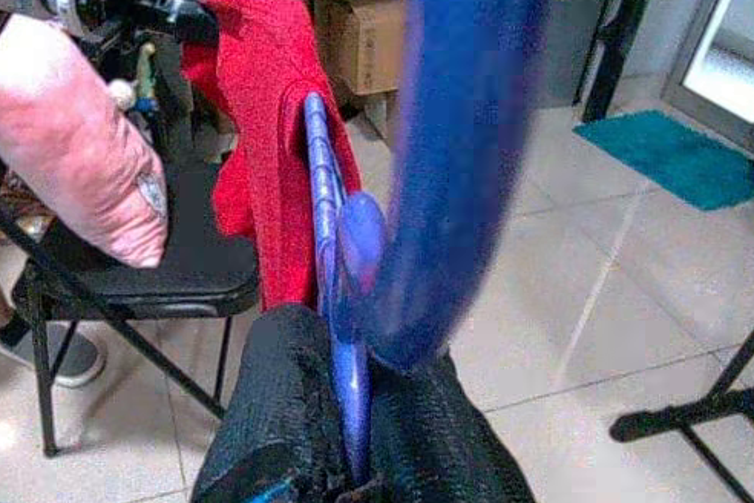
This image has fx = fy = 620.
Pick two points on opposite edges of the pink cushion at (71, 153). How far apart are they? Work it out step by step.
Physical span ≈ 16.0 cm
Edge pixels: (35, 190), (117, 108)
Span in the image = √((117 - 35)² + (190 - 108)²) = 116 px
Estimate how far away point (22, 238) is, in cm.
81.1
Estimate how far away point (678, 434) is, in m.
1.058
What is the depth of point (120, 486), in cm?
104.1
